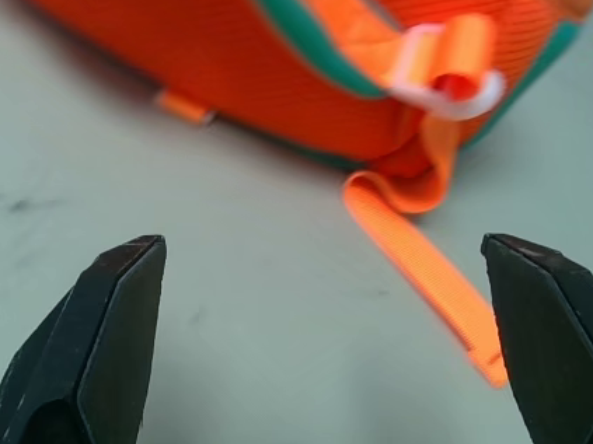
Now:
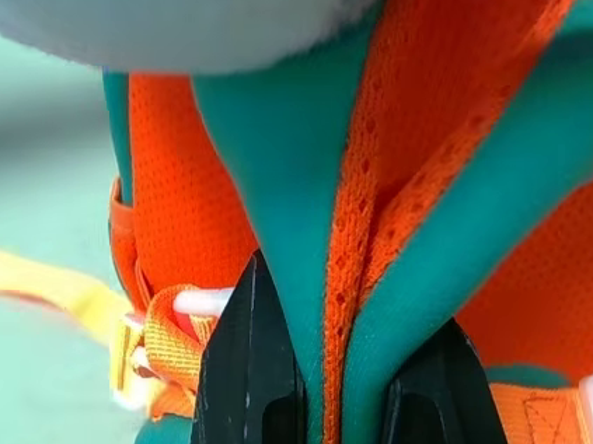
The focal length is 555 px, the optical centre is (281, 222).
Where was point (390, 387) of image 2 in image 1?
moved
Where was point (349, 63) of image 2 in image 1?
out of view
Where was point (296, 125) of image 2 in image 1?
out of view
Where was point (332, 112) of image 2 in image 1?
out of view
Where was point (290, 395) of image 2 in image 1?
on the gripper
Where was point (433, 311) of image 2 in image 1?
moved
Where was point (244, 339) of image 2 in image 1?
on the gripper
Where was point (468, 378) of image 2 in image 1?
on the gripper
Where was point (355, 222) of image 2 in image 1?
out of view
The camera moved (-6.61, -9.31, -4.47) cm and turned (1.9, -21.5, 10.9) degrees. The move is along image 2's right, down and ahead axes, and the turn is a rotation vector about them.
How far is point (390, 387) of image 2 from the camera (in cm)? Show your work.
In image 1: it moved, so can't triangulate
Depth by eye ≈ 8.3 cm
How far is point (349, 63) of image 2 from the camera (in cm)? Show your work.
In image 1: out of view, so can't triangulate
Depth by eye ≈ 7.6 cm
